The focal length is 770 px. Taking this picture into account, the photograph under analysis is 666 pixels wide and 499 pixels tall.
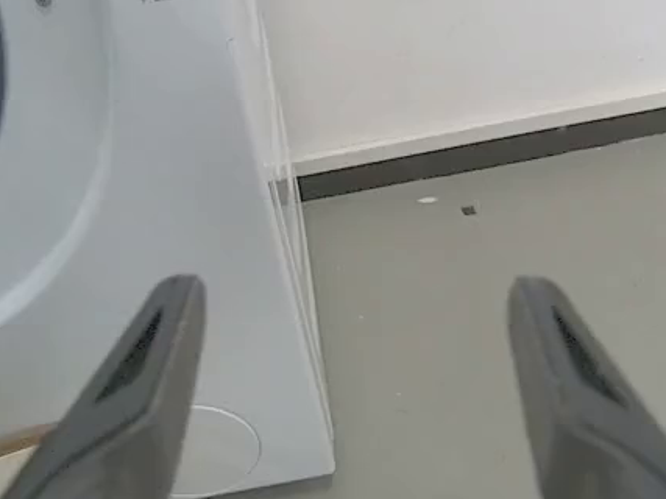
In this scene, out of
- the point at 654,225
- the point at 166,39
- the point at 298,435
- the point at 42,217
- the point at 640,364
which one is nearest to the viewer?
the point at 166,39

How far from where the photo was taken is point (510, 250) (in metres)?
0.919

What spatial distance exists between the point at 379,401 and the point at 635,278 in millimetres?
324

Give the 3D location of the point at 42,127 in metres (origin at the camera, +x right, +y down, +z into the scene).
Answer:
(-0.178, -0.075, 0.471)

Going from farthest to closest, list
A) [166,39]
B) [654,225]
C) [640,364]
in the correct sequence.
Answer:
1. [654,225]
2. [640,364]
3. [166,39]

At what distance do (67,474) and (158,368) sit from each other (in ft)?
0.056

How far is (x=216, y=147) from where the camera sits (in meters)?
0.469

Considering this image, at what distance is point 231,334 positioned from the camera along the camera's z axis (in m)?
0.552

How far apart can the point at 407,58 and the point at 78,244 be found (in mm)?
594

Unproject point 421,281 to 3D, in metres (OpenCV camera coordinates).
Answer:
(0.104, 0.038, 0.896)

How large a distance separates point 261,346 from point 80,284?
0.444 ft

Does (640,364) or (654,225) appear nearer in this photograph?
(640,364)

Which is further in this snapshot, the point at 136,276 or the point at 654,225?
the point at 654,225

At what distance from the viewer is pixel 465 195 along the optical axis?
1.035m

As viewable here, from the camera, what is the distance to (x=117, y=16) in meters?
0.420

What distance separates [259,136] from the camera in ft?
1.569

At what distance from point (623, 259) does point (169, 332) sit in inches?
33.46

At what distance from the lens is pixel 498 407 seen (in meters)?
0.718

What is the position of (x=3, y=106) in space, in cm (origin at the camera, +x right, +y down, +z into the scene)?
(-20.0, -8.7, 46.5)

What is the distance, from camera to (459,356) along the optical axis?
30.87 inches

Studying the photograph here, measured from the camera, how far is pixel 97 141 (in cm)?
47.7

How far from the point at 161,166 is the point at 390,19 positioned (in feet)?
1.830
